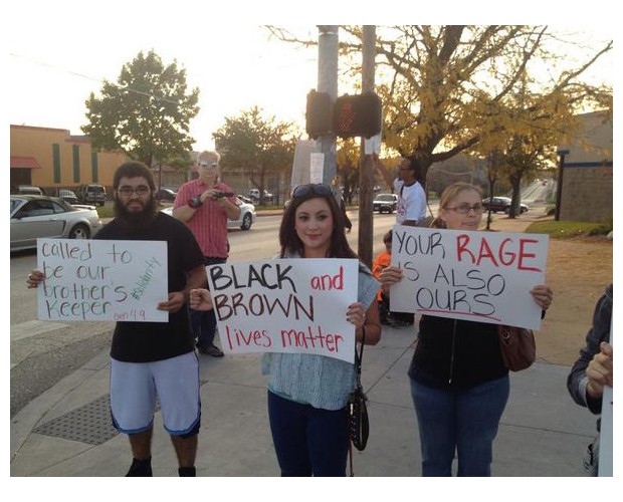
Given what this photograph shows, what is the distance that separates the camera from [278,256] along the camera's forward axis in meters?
2.60

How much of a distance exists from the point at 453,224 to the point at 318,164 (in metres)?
3.66

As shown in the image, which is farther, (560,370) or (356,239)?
(356,239)

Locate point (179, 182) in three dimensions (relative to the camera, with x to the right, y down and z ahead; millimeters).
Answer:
(-16871, -8788, 69688)

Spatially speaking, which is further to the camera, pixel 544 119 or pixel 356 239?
pixel 356 239

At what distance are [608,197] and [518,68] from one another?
18.1 m

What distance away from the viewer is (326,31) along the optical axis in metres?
5.77

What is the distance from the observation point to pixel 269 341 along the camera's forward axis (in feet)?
8.22

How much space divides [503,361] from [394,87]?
8.03 m

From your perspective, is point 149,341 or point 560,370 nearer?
point 149,341

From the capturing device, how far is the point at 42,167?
40594mm

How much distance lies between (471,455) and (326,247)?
1142 mm

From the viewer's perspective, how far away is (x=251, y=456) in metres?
3.60

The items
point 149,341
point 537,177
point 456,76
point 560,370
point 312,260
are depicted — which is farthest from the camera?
point 537,177

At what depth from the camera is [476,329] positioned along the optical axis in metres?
2.48

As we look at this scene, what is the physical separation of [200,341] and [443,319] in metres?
3.66

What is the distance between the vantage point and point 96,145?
122 feet

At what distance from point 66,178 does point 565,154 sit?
118 feet

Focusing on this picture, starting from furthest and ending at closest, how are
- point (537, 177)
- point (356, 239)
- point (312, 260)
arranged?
1. point (537, 177)
2. point (356, 239)
3. point (312, 260)

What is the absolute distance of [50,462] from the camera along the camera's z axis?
3594mm

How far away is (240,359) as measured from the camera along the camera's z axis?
5.50 m

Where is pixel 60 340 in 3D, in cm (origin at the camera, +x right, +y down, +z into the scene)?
(-299, 107, 651)

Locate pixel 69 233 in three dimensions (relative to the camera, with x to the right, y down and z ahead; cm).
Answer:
(-600, -44, 1356)
